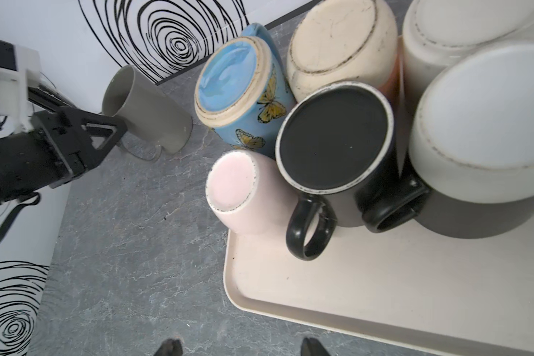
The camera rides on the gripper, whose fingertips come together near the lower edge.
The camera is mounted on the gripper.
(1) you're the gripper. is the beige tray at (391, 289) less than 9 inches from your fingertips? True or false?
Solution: True.
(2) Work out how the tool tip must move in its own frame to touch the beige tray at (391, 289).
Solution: Right 13.1 centimetres, down 6.2 centimetres, forward 9.4 centimetres.
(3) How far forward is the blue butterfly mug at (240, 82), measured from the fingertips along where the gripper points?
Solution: Around 16.6 centimetres.
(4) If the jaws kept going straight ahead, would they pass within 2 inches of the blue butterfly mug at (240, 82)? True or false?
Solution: False.
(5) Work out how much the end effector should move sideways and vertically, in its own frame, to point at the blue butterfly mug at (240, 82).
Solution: Right 0.3 centimetres, up 8.6 centimetres.
